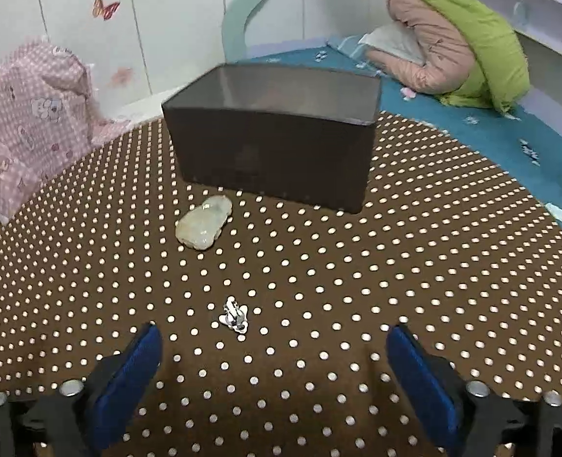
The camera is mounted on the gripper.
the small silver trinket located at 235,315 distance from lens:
0.149 meters
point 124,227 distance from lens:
0.205 meters
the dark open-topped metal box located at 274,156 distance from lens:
0.189 meters
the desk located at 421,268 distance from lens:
0.170 meters
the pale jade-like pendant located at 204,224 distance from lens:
0.189 meters
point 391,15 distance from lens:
1.069 meters
